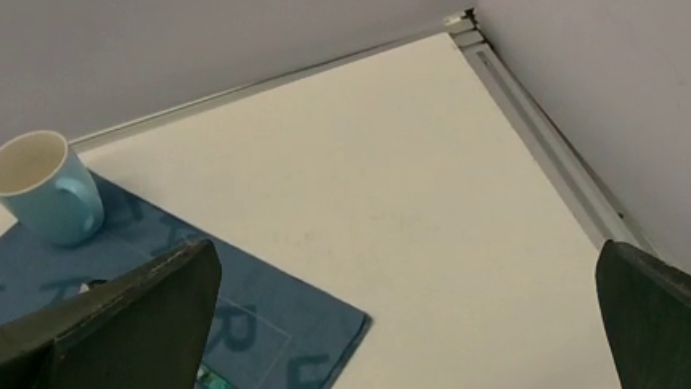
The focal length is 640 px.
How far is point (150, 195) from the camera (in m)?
0.69
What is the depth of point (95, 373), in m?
0.09
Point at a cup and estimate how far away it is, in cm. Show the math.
Pixel: (42, 187)
Endpoints: (6, 144), (95, 232)
Apparent size = √((95 − 6)² + (232 − 144)²) = 125 px
Actual size ≈ 12.0 cm
Depth = focal length × actual size / apparent size = 640 × 12.0 / 125 = 61.4 cm
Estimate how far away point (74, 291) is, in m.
0.61
